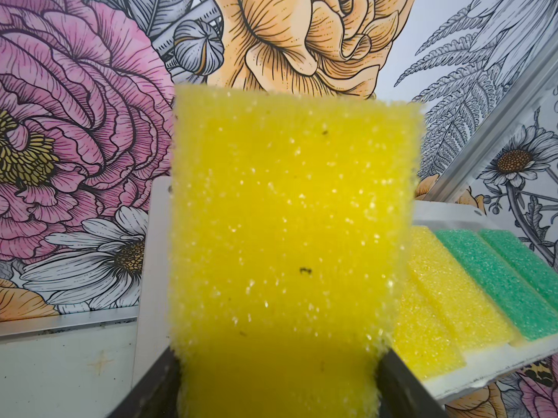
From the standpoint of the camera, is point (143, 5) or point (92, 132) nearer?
point (143, 5)

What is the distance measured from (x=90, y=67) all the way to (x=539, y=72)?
2.148 ft

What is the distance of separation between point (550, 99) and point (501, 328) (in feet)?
1.45

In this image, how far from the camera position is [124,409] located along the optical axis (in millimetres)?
63

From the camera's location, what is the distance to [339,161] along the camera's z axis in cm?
6.7

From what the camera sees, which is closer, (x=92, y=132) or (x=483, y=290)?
(x=483, y=290)

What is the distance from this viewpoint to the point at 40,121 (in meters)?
0.26

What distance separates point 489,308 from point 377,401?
8.74 inches

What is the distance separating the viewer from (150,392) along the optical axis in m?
0.07

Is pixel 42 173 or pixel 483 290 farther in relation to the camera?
pixel 42 173

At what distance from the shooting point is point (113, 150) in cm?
30.5

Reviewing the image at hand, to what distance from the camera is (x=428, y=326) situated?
0.19 meters

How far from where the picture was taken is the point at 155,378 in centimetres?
7.2

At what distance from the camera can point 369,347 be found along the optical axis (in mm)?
76

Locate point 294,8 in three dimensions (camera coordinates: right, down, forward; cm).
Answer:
(1.7, -20.5, 26.9)

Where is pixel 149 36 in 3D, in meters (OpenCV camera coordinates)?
(-0.127, -0.159, 0.246)

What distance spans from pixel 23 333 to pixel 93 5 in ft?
1.54

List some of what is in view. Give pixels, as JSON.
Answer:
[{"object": "yellow sponge", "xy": [291, 217]}]
